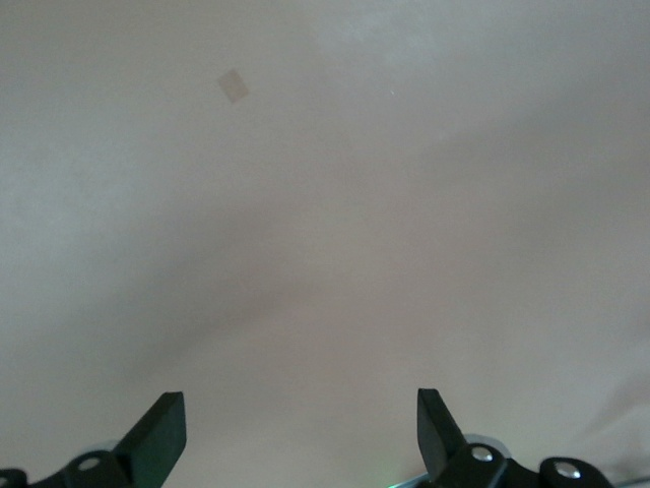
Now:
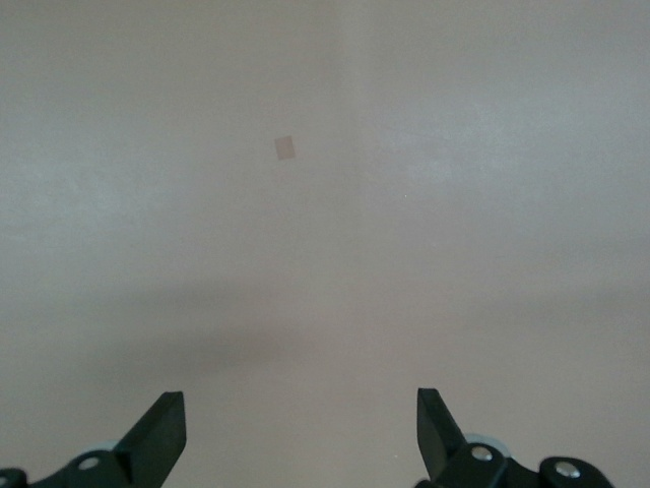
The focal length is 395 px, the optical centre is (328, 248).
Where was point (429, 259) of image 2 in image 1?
[439, 156]
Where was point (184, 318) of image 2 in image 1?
[203, 312]
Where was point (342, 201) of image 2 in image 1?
[322, 125]
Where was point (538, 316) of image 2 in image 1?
[572, 174]
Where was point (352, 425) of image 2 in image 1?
[411, 347]
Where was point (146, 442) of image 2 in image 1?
on the gripper
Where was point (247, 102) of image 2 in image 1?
[164, 44]
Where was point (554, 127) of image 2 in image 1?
out of view
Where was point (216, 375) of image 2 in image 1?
[260, 352]
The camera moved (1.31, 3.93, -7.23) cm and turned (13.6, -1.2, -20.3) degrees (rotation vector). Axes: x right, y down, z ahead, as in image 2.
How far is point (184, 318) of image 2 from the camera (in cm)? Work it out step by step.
Same point in image 1: (203, 312)
Lens distortion: small
With the camera's turn undone = (203, 312) rotated by (-13.6, 1.2, 20.3) degrees = (173, 361)
Disparity in y = 361 − 318 = 43 px
Pixels from centre = 361 − 248 = 113 px
Depth = (focal length × move down − pixels from centre × move ahead) ÷ disparity = (395 × 3.93 − 113 × (-7.23)) ÷ 43 = (1552.35 − (-816.99)) ÷ 43 = 2369.34 ÷ 43 = 55.1 cm
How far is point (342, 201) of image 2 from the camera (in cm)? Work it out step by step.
Same point in image 1: (322, 125)
Lens distortion: small
With the camera's turn undone = (322, 125) rotated by (-13.6, 1.2, 20.3) degrees = (355, 227)
Disparity in y = 227 − 201 = 26 px
Pixels from centre = 227 − 248 = -21 px
Depth = (focal length × move down − pixels from centre × move ahead) ÷ disparity = (395 × 3.93 − (-21) × (-7.23)) ÷ 26 = (1552.35 − 151.83) ÷ 26 = 1400.52 ÷ 26 = 53.9 cm
